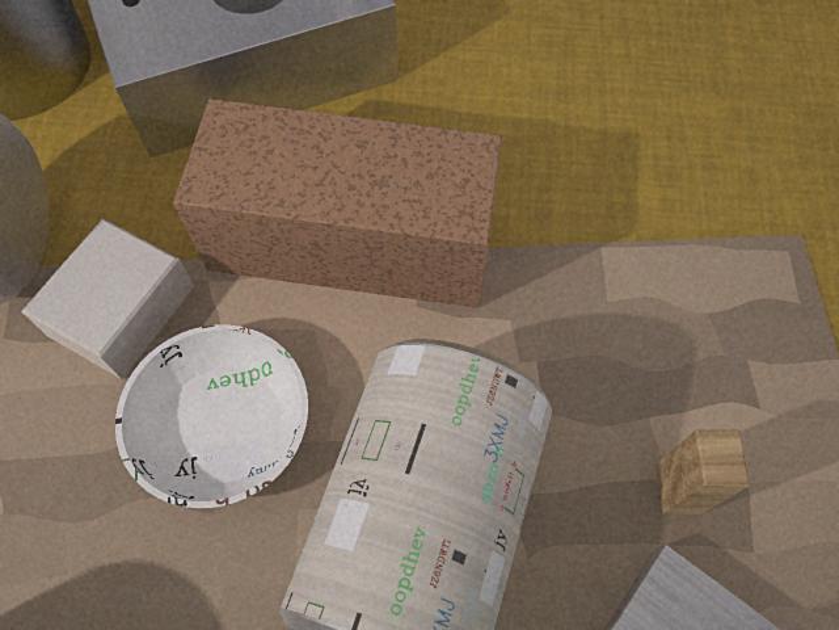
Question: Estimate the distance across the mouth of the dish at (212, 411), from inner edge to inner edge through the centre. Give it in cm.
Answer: 7.5 cm.

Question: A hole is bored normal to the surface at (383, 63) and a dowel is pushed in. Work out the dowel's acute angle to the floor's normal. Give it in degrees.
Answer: 90 deg.

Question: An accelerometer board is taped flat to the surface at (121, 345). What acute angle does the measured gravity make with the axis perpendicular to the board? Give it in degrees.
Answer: 90 deg.

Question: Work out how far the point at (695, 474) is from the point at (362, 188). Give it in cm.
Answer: 17.5 cm.

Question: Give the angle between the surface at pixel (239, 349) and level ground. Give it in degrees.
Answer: 54 deg.

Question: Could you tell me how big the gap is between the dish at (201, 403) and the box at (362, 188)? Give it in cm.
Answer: 3.5 cm.

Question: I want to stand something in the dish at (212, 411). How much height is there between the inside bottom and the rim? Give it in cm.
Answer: 1.8 cm.

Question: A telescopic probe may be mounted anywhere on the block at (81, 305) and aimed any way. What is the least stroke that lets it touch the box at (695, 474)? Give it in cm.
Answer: 22.9 cm.

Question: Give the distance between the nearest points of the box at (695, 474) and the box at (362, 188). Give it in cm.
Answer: 10.7 cm.

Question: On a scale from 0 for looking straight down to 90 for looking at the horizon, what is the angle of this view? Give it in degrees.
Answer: 25 deg.

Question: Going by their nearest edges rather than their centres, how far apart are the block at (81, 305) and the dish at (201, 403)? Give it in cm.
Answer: 1.2 cm.

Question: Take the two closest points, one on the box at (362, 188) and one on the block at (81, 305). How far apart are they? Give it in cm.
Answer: 1.0 cm.

